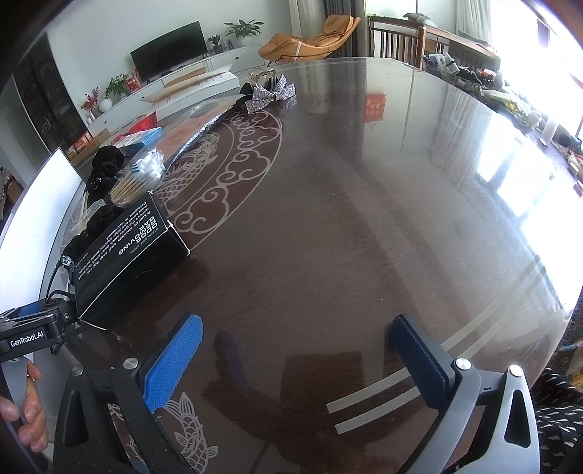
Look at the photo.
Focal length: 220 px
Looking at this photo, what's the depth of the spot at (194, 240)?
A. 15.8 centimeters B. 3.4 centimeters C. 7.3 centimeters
A
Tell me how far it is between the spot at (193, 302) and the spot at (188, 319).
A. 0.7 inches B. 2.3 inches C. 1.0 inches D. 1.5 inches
D
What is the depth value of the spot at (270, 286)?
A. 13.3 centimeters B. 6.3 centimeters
A
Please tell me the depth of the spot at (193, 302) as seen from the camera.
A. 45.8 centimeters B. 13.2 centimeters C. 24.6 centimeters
B
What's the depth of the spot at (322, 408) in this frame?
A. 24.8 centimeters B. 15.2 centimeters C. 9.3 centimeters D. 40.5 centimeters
C
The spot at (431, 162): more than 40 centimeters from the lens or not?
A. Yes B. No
B
